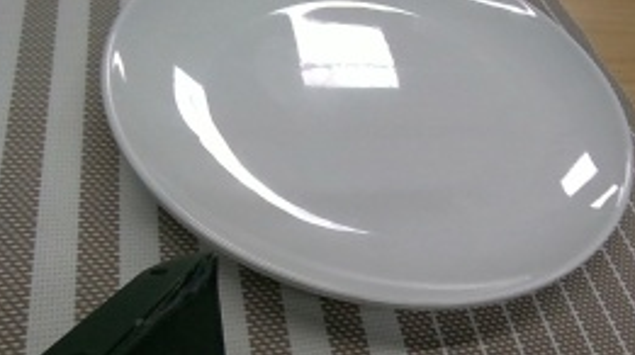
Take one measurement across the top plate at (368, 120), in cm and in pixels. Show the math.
Actual size ~ 19.0 cm
Opposite edges: (115, 131), (628, 131)
Size in pixels = 628 - 115 = 513 px
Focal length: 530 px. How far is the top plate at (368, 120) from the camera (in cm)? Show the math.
Distance from the camera = focal length * actual size / size in pixels = 530 * 19.0 / 513 = 19.6 cm
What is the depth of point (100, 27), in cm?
20.9
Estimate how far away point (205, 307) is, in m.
0.083
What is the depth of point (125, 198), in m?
0.169
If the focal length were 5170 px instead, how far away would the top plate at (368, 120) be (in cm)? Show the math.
Distance from the camera = focal length * actual size / size in pixels = 5170 * 19.0 / 513 = 191.5 cm
